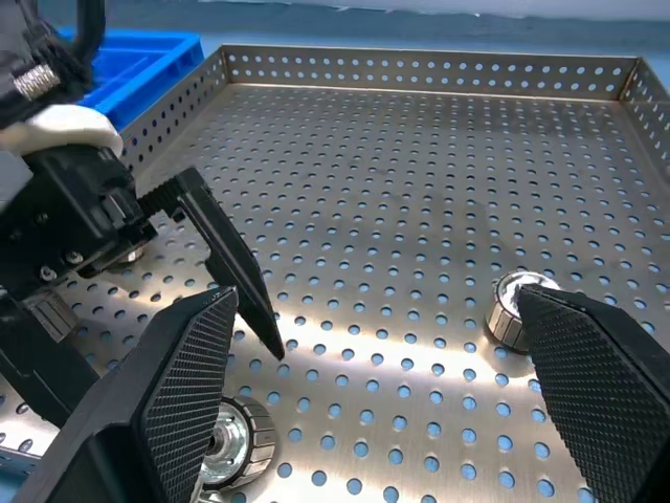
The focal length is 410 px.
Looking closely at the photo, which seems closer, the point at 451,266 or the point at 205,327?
the point at 205,327

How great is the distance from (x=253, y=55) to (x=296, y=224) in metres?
0.252

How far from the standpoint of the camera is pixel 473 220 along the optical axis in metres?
0.294

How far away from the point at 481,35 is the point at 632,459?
22.87 inches

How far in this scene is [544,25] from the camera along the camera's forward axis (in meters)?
0.543

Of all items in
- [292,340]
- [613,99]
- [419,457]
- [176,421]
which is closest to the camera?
[176,421]

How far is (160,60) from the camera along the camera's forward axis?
1.314ft

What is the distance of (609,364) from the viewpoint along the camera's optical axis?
0.228ft

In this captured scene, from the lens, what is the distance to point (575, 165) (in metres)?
0.337

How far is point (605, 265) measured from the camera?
26.0 cm

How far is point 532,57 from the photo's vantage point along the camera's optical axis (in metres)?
0.399

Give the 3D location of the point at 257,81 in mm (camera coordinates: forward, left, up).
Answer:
(466, 81, 192)

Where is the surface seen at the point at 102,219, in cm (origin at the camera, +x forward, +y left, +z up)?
(14.1, 7.8, 1.1)

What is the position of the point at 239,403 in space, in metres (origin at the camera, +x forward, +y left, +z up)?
(0.182, 0.039, -0.067)

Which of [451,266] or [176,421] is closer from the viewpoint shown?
[176,421]

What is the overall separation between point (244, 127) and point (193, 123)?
56mm

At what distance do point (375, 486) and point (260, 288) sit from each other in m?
0.098

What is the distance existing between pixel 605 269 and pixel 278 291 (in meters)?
0.204

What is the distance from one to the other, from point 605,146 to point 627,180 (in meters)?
0.052

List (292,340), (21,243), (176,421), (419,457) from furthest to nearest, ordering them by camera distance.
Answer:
(292,340), (419,457), (21,243), (176,421)

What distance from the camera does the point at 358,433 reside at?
0.625ft

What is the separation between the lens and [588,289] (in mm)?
247

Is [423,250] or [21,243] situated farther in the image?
[423,250]
